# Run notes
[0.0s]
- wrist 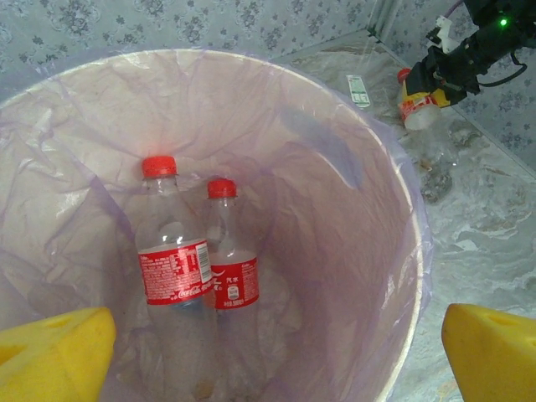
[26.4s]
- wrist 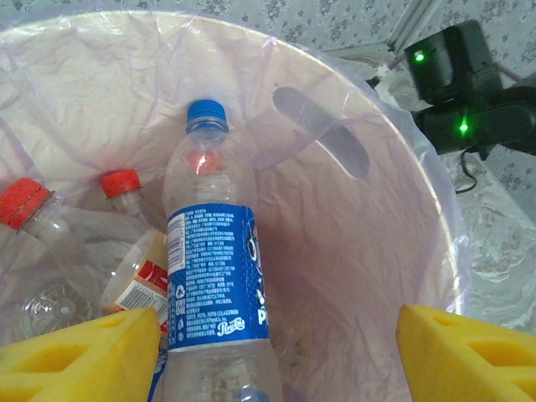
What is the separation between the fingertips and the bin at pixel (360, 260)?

around 6.1 inches

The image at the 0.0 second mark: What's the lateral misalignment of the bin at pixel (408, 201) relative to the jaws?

right: 2.9 inches

